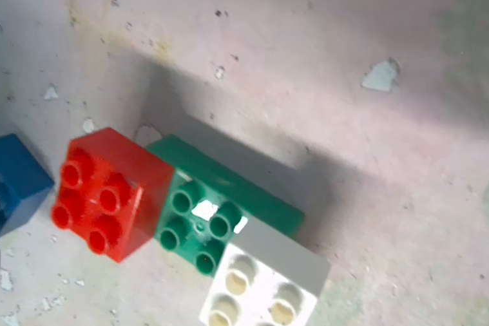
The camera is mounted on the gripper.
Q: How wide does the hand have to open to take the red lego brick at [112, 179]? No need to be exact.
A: A grasp on the red lego brick at [112, 179] requires a jaw opening of about 0.04 m.
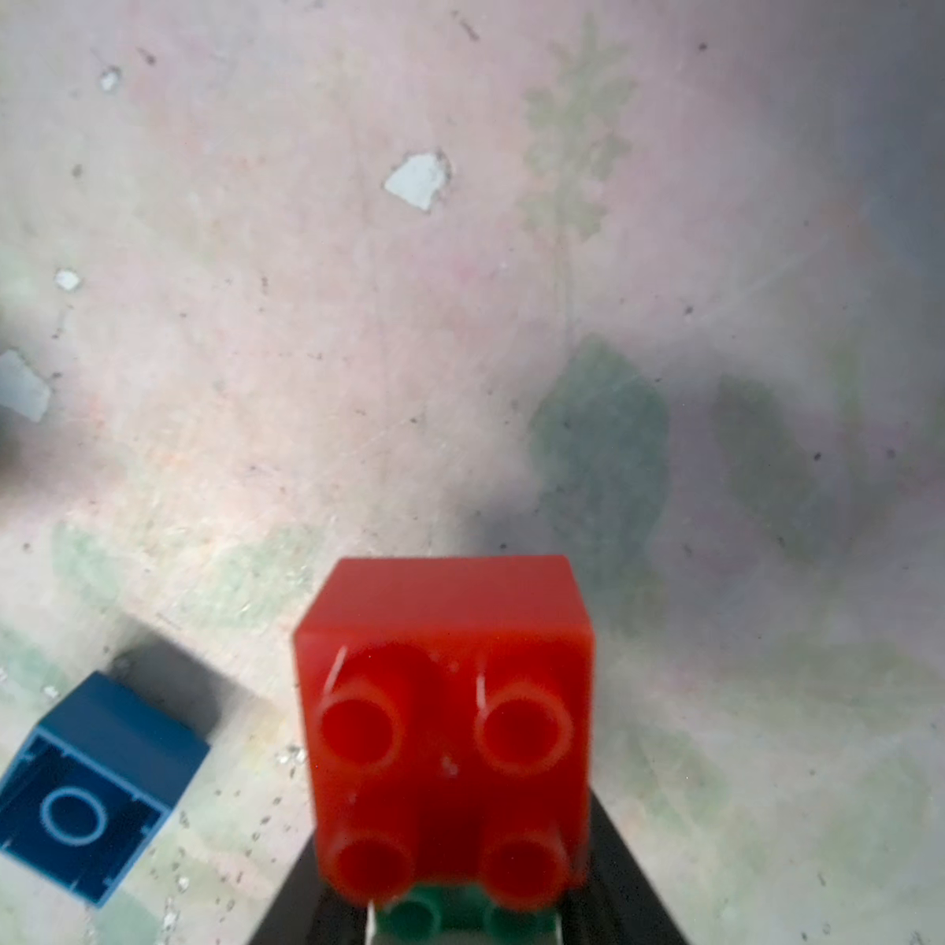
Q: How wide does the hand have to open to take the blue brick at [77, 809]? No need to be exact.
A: A grasp on the blue brick at [77, 809] requires a jaw opening of about 0.03 m.
